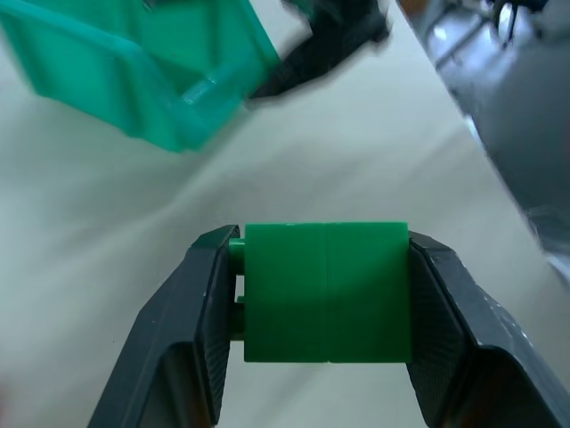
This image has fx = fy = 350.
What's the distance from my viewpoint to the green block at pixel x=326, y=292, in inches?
Depth: 3.3 in.
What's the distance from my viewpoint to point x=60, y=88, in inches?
Depth: 10.9 in.
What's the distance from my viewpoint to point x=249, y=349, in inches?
Depth: 3.3 in.
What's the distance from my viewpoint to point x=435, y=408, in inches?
Depth: 2.7 in.
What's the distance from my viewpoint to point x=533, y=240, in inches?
Depth: 10.8 in.
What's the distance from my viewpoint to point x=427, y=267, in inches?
Depth: 2.9 in.
